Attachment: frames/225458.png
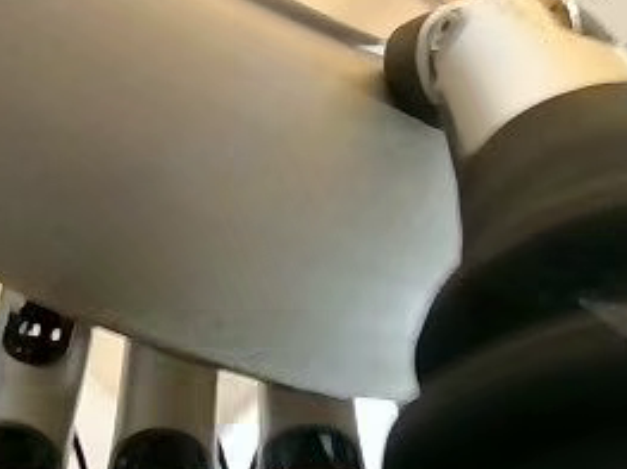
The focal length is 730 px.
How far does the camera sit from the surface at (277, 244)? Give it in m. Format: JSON {"result_m": 0.093}
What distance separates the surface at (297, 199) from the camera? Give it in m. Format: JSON {"result_m": 0.092}
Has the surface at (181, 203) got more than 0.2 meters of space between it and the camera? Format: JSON {"result": false}
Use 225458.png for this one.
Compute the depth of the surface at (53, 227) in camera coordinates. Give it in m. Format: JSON {"result_m": 0.085}
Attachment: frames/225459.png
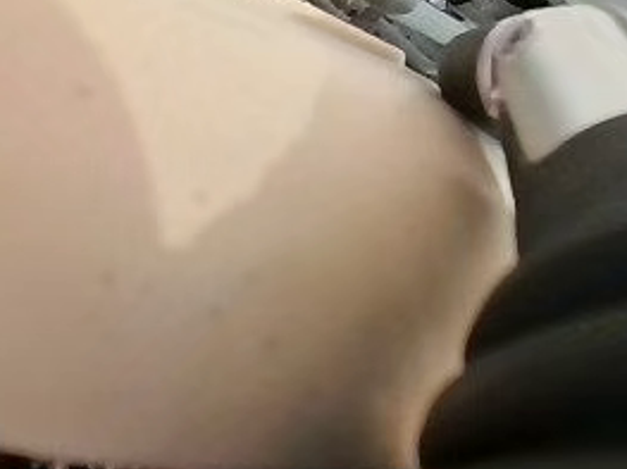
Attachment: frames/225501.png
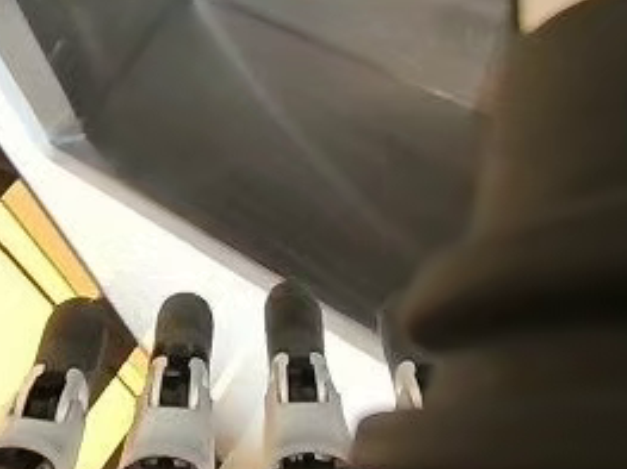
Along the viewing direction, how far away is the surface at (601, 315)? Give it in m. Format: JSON {"result_m": 0.055}
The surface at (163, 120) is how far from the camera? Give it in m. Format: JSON {"result_m": 0.631}
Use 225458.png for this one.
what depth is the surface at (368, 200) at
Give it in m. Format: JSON {"result_m": 0.097}
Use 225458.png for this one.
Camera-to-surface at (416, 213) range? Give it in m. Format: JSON {"result_m": 0.101}
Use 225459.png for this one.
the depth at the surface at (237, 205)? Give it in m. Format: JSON {"result_m": 0.086}
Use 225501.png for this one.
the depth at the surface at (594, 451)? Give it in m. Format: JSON {"result_m": 0.050}
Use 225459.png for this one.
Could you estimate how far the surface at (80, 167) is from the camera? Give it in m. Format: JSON {"result_m": 0.076}
